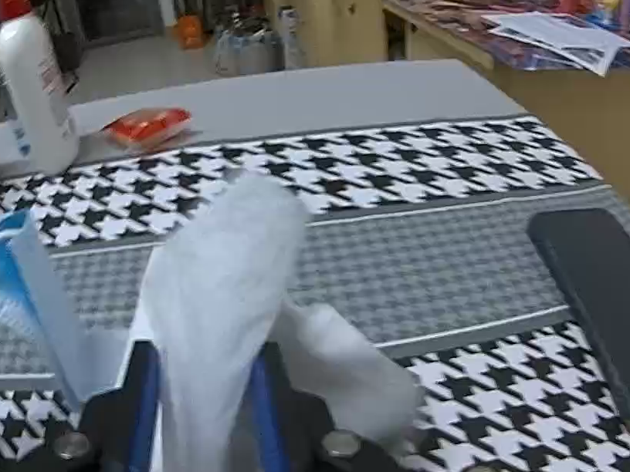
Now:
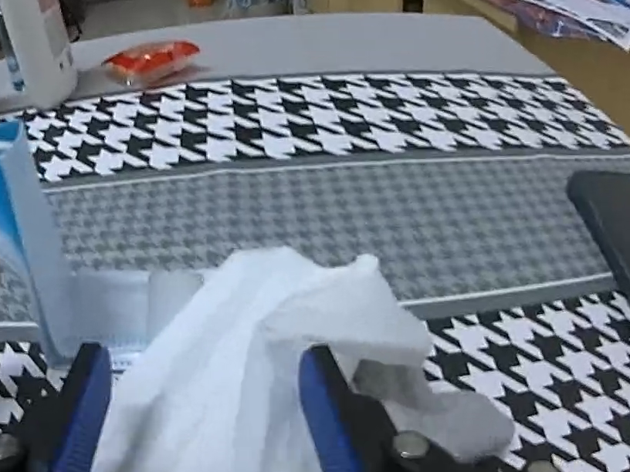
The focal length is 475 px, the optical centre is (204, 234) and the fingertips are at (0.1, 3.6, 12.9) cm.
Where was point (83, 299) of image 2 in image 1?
[97, 353]
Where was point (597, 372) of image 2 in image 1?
[547, 396]
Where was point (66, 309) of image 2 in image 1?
[82, 362]
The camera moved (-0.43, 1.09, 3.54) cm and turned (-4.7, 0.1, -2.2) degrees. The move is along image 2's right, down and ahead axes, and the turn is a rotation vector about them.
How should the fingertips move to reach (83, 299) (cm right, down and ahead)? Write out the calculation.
Match in image 1: (97, 353)
Lens distortion: too large to triangulate
Depth ≈ 18.6 cm
Right of the camera ≈ -4.9 cm
Down from the camera ≈ 2.6 cm
From the fingertips = (right, down, depth) - fingertips = (-4.9, 2.6, 18.6) - (0.1, 3.6, 12.9) = (-5.0, -1.0, 5.7) cm
Between the fingers? no
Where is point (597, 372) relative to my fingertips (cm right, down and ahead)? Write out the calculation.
Match in image 1: (547, 396)
Lens distortion: too large to triangulate
Depth ≈ 13.4 cm
Right of the camera ≈ 15.7 cm
Down from the camera ≈ 5.5 cm
From the fingertips = (right, down, depth) - fingertips = (15.7, 5.5, 13.4) - (0.1, 3.6, 12.9) = (15.6, 1.9, 0.5) cm
Between the fingers? no
